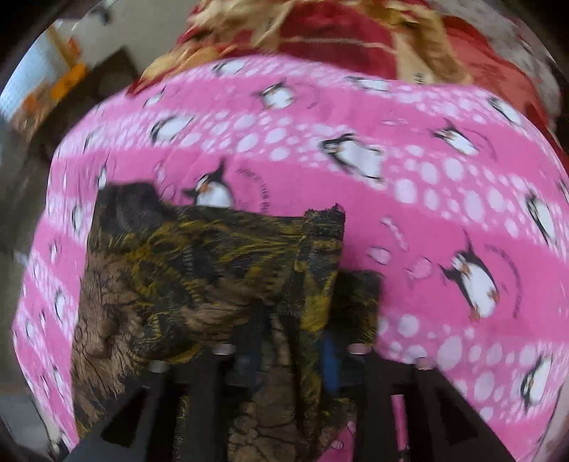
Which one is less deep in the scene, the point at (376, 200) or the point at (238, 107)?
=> point at (376, 200)
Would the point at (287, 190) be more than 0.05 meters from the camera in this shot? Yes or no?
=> yes
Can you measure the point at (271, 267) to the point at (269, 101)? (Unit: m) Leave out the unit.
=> 0.172
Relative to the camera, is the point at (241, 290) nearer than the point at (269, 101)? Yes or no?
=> yes
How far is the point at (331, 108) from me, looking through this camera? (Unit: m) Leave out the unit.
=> 0.172
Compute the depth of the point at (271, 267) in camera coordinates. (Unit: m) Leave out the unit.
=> 0.113
